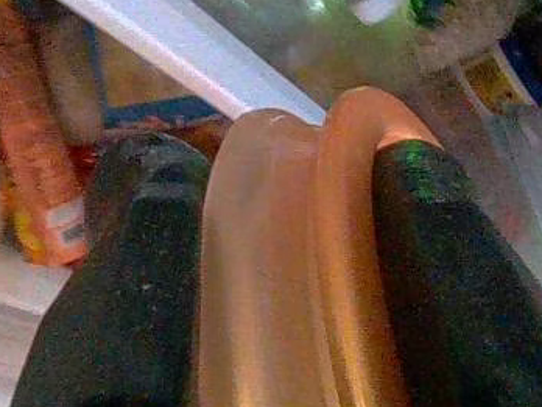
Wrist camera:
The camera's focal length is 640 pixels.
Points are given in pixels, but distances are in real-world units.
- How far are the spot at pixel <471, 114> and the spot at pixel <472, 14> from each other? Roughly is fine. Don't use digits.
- One hundred eleven millimetres
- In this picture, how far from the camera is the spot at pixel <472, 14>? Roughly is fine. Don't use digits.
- Four hundred forty-four millimetres
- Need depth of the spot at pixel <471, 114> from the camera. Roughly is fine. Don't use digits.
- Five hundred thirty-five millimetres
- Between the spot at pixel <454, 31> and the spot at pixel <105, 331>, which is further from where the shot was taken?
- The spot at pixel <454, 31>
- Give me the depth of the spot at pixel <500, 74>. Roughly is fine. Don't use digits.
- Five hundred twenty-one millimetres
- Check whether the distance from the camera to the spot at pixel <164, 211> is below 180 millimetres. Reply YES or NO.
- YES
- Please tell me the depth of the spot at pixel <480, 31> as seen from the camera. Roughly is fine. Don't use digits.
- Four hundred fifty-three millimetres
